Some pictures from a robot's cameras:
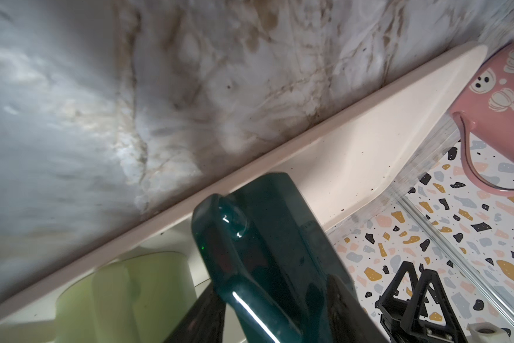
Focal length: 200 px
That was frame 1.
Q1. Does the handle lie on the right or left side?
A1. right

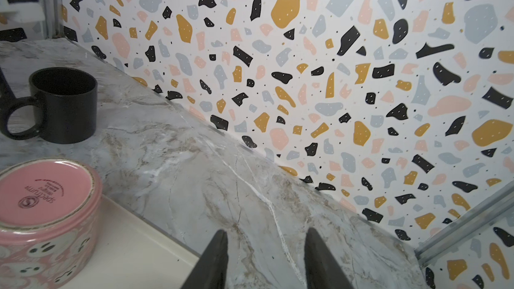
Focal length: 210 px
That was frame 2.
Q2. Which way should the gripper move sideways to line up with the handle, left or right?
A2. left

